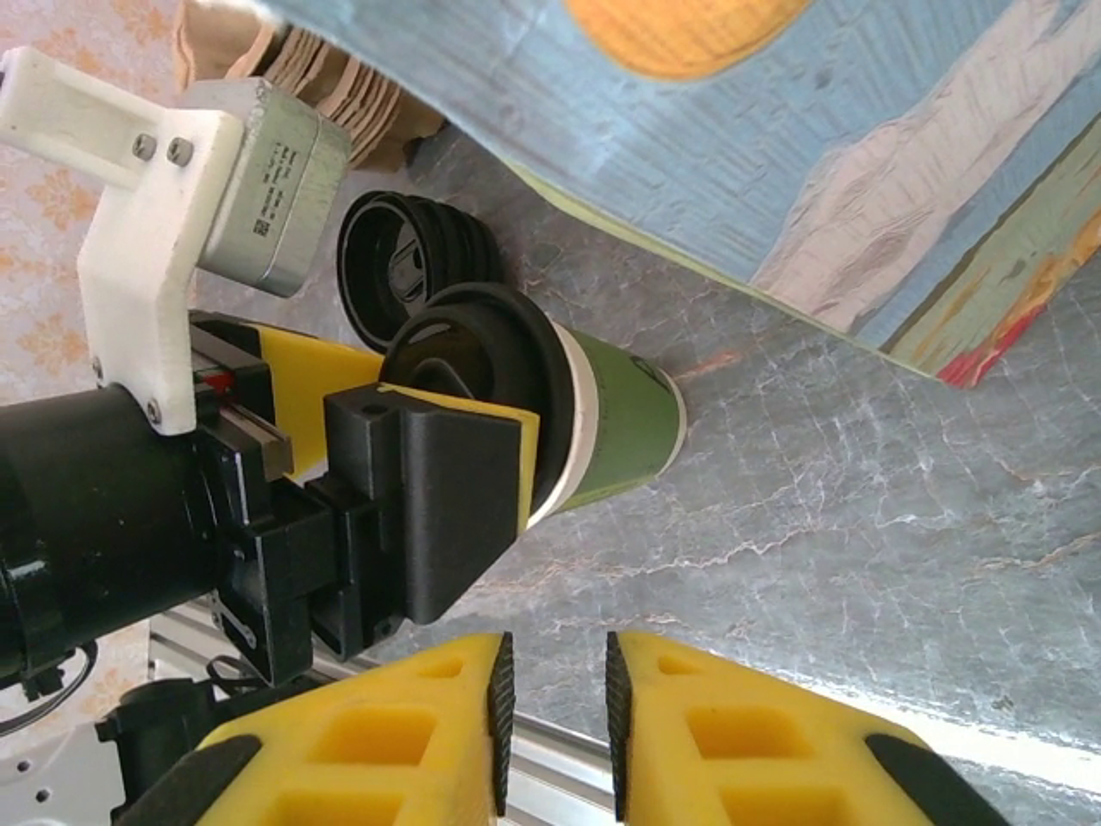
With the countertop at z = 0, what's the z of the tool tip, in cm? The fingertips are 21.1 cm off the countertop.
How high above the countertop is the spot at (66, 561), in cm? The spot at (66, 561) is 24.2 cm above the countertop.
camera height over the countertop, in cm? The lens's height over the countertop is 28.4 cm.
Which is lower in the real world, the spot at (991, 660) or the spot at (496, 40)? The one that's lower is the spot at (991, 660).
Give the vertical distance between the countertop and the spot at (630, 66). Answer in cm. The spot at (630, 66) is 23.8 cm above the countertop.
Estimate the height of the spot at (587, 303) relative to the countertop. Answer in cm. Relative to the countertop, the height of the spot at (587, 303) is 0.0 cm.
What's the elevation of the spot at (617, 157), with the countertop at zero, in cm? Measured up from the countertop, the spot at (617, 157) is at 23.2 cm.
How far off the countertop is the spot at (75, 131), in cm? The spot at (75, 131) is 24.2 cm above the countertop.
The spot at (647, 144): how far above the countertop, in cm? The spot at (647, 144) is 23.0 cm above the countertop.
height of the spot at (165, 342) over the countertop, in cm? Measured up from the countertop, the spot at (165, 342) is at 22.9 cm.
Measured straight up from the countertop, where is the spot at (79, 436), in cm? Measured up from the countertop, the spot at (79, 436) is at 23.9 cm.
